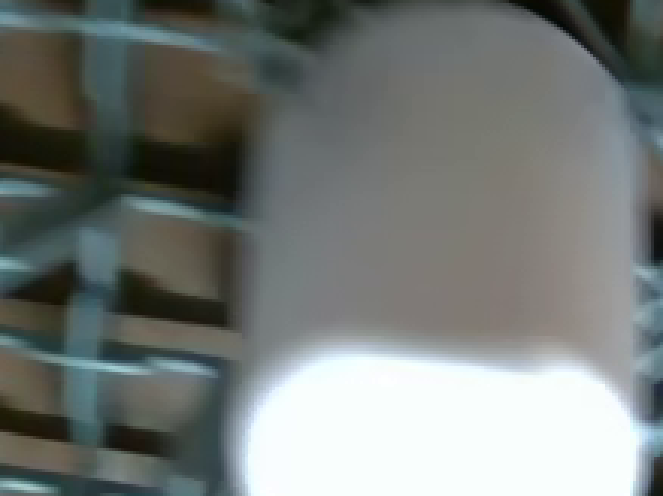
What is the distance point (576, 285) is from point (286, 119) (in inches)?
2.59

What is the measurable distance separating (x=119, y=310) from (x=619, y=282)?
0.130m

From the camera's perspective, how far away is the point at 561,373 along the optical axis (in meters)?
0.134

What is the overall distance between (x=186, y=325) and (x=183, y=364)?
1.3cm

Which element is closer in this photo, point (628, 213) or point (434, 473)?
point (434, 473)

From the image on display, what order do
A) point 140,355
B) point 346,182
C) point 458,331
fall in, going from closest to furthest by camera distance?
point 458,331, point 346,182, point 140,355

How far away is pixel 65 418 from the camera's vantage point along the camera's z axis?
24.3cm

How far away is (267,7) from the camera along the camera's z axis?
0.220 meters

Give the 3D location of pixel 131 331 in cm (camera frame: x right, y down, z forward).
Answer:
(-4.9, 2.1, 24.0)

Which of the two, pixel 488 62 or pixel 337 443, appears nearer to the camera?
pixel 337 443

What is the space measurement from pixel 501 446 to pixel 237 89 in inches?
4.75

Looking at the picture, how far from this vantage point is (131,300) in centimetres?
24.0

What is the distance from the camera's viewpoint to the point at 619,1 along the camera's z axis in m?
0.222

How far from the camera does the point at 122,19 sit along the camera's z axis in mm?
217

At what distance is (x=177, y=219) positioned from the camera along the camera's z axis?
0.768 ft

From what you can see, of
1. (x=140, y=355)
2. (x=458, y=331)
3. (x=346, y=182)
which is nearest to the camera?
(x=458, y=331)

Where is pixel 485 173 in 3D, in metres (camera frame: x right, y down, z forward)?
(0.024, -0.011, 0.155)

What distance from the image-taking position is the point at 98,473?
24.3 centimetres

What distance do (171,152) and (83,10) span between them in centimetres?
3.7

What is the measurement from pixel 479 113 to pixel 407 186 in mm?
20

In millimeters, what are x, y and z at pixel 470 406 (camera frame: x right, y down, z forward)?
(19, 22, 136)

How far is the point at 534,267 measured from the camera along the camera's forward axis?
0.144m

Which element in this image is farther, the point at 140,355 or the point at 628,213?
the point at 140,355
